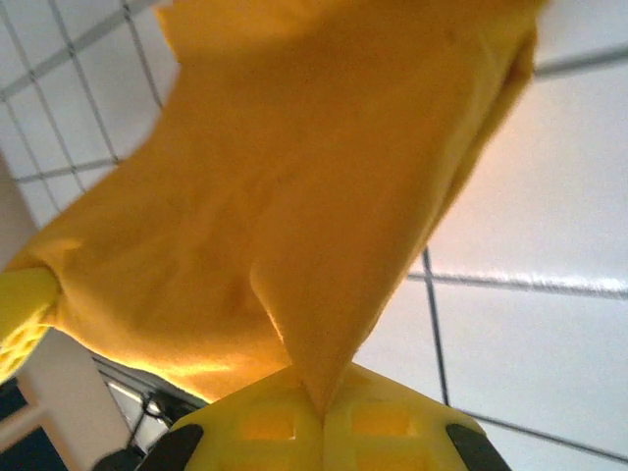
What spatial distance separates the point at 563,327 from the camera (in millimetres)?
192

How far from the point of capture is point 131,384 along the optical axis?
63.2 cm

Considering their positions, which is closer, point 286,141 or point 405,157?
point 405,157

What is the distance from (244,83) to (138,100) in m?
0.141

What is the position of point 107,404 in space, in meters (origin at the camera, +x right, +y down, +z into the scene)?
(-0.394, 0.315, 0.734)

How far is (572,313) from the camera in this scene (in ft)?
0.613

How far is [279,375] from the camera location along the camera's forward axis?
0.082 m

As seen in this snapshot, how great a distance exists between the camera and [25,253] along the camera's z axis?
0.615 feet

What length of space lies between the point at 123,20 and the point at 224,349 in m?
0.273

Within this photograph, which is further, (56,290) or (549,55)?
(56,290)

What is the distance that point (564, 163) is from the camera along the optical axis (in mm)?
163

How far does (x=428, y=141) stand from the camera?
0.491 ft

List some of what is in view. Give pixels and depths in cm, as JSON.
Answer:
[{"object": "orange cloth", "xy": [293, 186], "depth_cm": 19.1}]

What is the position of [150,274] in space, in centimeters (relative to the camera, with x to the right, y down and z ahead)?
(-7.5, 1.6, 17.8)

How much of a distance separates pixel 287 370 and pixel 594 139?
0.154m

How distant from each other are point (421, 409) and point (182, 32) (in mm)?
257

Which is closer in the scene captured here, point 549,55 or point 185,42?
point 549,55

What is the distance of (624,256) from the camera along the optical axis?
165 millimetres
